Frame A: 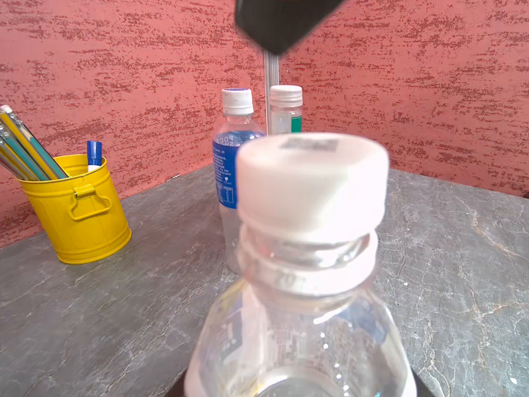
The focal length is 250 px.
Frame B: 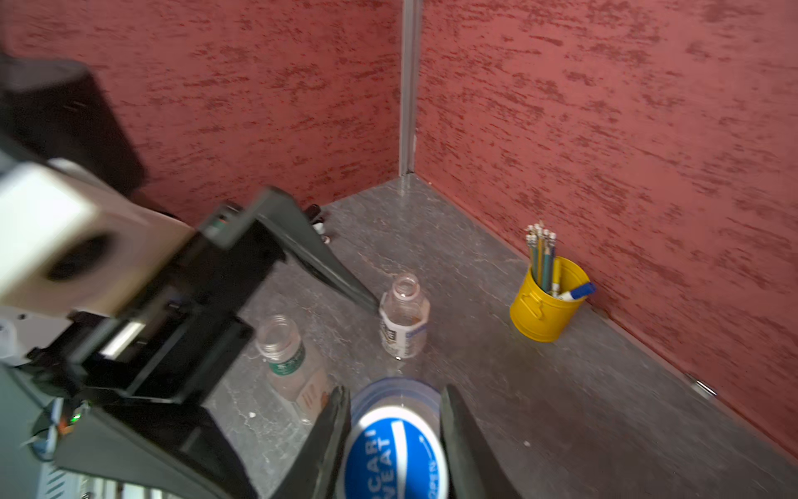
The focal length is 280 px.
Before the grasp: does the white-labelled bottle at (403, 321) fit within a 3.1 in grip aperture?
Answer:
yes
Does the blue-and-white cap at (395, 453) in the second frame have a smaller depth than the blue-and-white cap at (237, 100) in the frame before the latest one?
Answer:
yes
